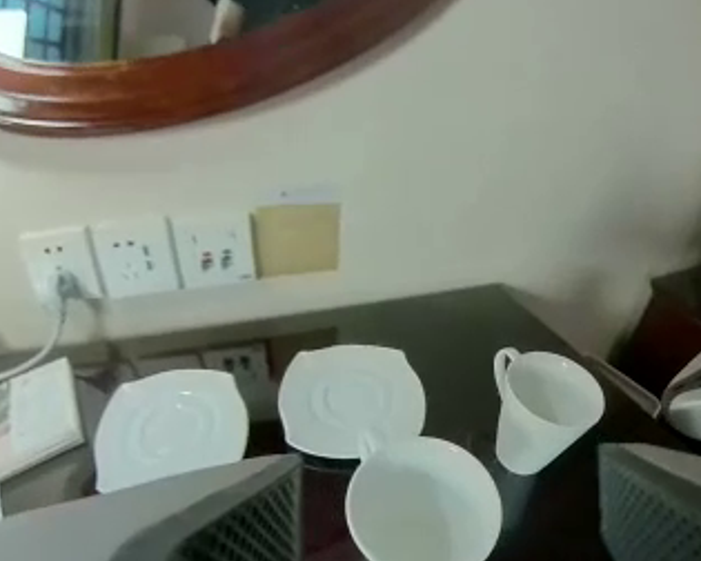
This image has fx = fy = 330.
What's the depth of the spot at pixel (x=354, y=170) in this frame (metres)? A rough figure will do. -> Approximately 0.41 m.
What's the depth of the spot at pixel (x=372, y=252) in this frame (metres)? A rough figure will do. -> Approximately 0.47 m.
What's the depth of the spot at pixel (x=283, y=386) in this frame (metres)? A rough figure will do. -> Approximately 0.34 m.
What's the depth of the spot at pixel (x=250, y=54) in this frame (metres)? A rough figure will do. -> Approximately 0.31 m.
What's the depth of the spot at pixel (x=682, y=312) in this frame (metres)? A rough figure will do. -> Approximately 0.69 m.
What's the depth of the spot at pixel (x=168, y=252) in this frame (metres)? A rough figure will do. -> Approximately 0.39 m.
